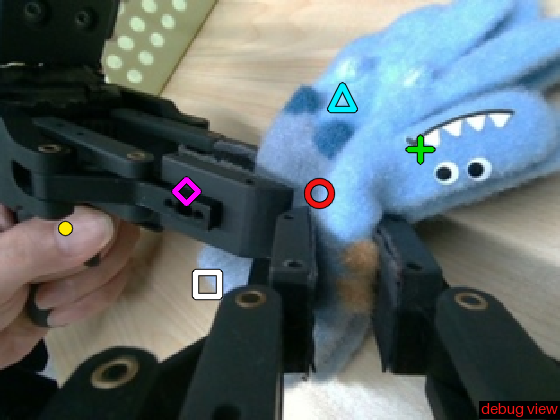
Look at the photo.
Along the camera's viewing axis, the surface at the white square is 0.173 m out.
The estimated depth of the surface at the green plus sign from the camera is 0.082 m.
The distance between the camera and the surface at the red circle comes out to 0.112 m.
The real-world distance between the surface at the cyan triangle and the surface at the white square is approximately 0.100 m.
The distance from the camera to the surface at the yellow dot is 0.136 m.
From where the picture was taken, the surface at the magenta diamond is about 0.118 m away.
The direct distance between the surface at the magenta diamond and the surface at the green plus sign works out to 0.070 m.
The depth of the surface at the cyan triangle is 0.128 m.
